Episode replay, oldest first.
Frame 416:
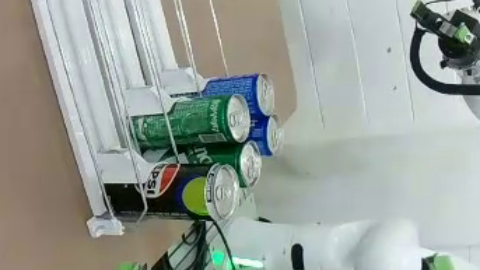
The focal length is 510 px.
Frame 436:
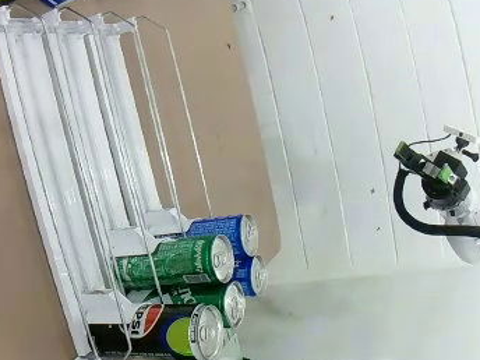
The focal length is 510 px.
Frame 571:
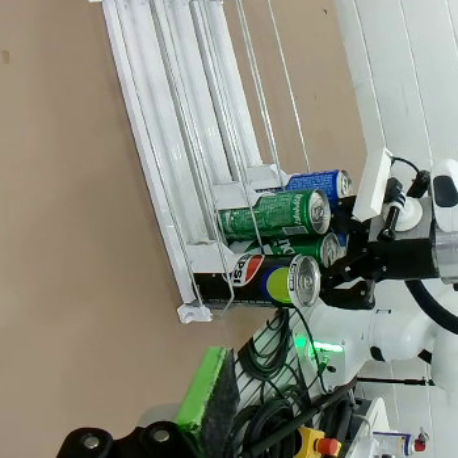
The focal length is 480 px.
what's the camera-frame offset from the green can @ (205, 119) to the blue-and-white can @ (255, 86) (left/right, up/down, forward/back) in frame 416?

Right 5.7 cm, up 3.7 cm and forward 5.9 cm.

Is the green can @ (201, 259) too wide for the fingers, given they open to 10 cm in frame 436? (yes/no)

No.

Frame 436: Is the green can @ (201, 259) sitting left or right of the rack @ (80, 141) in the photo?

Right.

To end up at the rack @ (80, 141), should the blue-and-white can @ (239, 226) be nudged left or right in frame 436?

Left.

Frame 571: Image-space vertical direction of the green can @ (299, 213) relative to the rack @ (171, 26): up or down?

Down.

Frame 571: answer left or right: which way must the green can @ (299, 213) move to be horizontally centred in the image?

Left.

